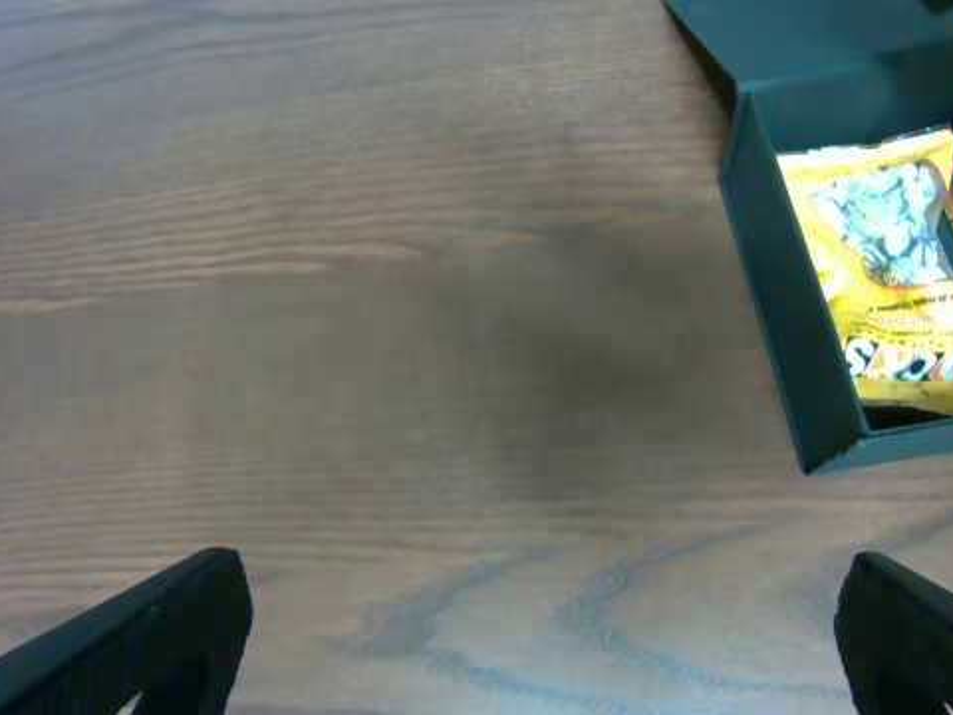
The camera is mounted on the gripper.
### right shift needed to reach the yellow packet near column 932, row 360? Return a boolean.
true

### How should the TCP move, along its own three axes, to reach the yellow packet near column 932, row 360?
7.4in to the right; 2.4in down; 8.0in forward

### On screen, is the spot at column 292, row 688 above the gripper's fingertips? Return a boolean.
false

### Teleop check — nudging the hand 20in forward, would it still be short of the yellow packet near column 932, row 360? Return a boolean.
false

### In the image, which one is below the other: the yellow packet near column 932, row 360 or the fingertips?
the fingertips

